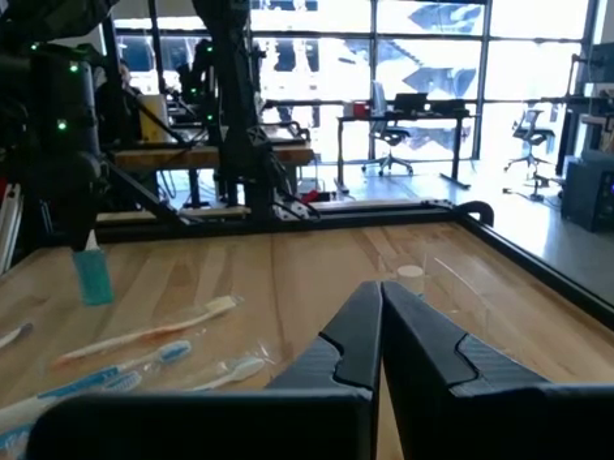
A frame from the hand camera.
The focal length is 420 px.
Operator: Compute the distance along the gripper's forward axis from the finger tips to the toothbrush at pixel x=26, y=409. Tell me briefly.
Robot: About 0.160 m, forward only.
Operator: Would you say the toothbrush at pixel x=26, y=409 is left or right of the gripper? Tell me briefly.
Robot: Should be left.
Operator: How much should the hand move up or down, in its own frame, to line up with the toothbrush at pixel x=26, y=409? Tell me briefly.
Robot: 0.191 m down in the tool frame.
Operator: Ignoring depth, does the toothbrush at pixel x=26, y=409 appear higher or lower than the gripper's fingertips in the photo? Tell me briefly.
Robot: The toothbrush at pixel x=26, y=409 is lower in the photo.
